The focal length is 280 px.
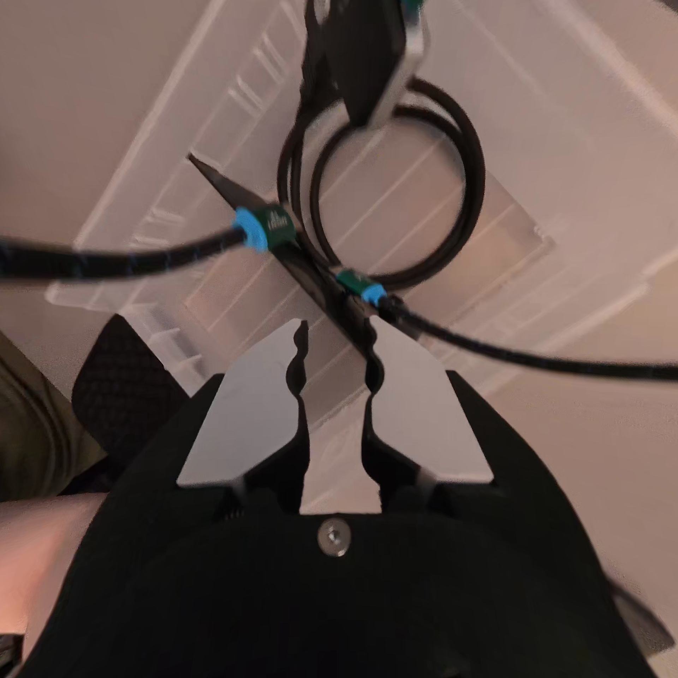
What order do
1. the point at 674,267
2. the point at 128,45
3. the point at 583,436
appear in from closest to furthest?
the point at 674,267, the point at 583,436, the point at 128,45

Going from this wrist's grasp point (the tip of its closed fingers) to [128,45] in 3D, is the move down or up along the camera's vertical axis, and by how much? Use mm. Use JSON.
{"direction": "up", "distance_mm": 251}

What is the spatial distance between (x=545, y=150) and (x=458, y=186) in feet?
0.168

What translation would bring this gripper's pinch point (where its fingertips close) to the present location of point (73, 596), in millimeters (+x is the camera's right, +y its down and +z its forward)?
(-42, 50, -98)

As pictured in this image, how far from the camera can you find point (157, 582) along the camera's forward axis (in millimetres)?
45

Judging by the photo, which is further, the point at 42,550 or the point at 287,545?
the point at 42,550

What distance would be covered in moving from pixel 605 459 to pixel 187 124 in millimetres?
356

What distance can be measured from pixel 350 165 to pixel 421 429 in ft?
0.697

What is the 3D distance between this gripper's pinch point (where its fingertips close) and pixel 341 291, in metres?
0.043

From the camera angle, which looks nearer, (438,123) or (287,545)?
(287,545)

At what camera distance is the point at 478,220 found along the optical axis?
0.664 feet

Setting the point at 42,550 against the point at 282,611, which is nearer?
the point at 282,611

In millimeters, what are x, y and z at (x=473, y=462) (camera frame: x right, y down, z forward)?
(31, 29, 67)

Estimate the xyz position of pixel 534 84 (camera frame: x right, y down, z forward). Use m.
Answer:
(0.117, -0.152, 0.170)

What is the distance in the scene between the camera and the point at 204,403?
0.083 m

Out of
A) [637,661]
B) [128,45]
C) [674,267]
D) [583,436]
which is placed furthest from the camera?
[128,45]

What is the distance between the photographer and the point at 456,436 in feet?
0.238

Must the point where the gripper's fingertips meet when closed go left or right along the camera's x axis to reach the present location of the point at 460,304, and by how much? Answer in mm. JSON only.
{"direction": "right", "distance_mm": 94}

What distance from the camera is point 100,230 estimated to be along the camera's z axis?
6.91 inches

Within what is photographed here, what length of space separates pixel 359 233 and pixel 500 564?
0.216 metres

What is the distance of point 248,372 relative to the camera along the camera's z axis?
9.5cm

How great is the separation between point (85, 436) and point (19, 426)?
9.9 cm

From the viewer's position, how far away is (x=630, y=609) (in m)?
0.233

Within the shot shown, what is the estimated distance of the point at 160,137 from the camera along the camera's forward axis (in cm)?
15.6

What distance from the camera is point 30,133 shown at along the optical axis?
0.297 m

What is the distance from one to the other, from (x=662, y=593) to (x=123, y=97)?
2.024 ft

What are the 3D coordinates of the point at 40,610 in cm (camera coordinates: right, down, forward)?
(-29.5, 26.7, 28.1)
